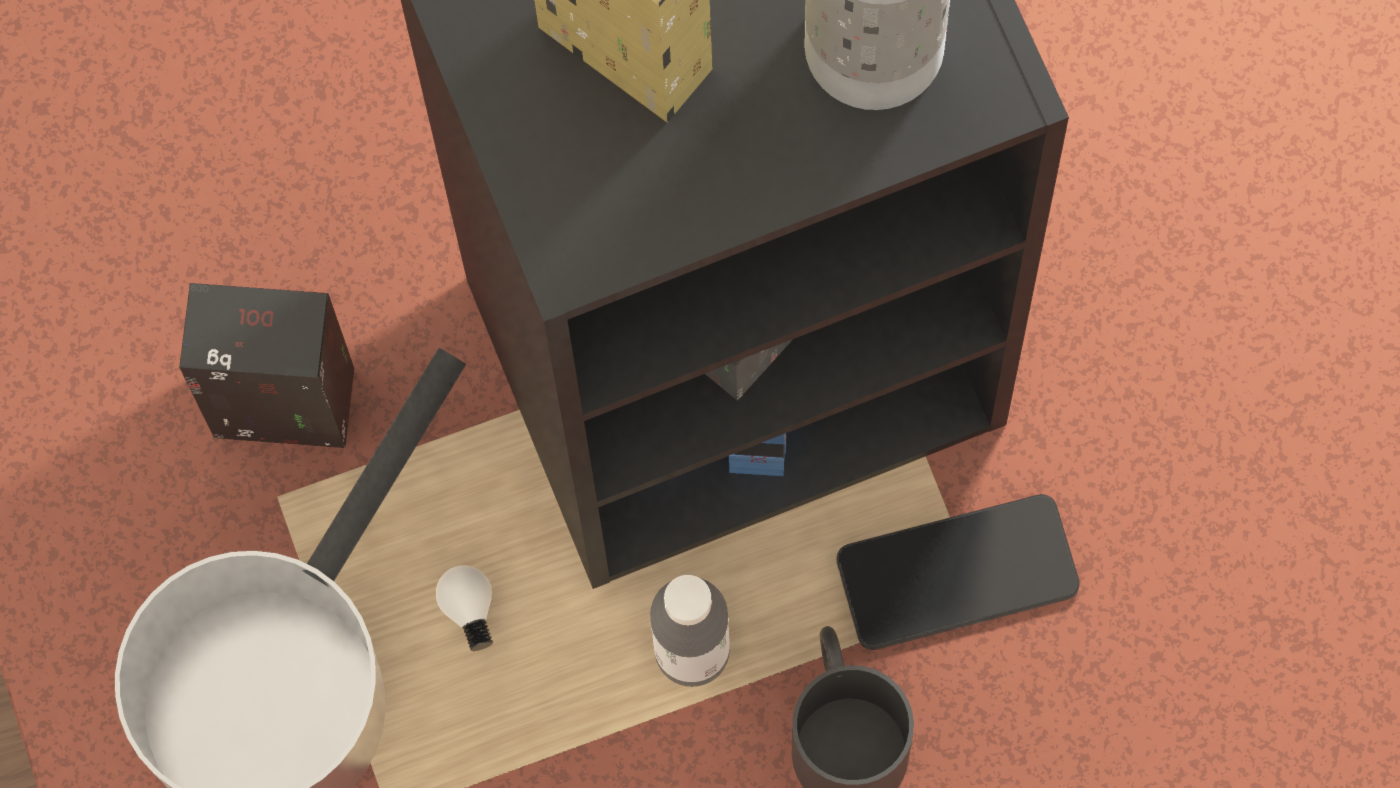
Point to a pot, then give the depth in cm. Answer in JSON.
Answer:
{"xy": [269, 649], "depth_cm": 266.7}

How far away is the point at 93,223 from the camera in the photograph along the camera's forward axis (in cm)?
276.2

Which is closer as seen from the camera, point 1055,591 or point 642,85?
point 642,85

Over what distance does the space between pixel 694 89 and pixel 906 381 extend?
417mm

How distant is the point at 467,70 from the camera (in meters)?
2.149

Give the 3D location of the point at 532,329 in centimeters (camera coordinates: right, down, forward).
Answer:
(-9.4, -3.6, 223.0)

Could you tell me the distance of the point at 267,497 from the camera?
2.703 meters

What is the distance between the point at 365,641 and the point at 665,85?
656 mm

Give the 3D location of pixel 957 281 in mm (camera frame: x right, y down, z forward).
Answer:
(164, -72, 2519)

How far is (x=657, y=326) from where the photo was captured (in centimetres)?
230.9

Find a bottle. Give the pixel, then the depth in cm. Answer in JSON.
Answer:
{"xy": [690, 631], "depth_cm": 254.1}

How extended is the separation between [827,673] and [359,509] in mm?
325

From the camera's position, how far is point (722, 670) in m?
2.658

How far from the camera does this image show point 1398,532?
268.2 cm

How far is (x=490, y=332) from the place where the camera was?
2698 mm

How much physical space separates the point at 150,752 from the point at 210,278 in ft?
1.116

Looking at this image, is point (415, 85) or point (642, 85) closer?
point (642, 85)

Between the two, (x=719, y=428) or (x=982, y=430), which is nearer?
(x=719, y=428)

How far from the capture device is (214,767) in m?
2.644
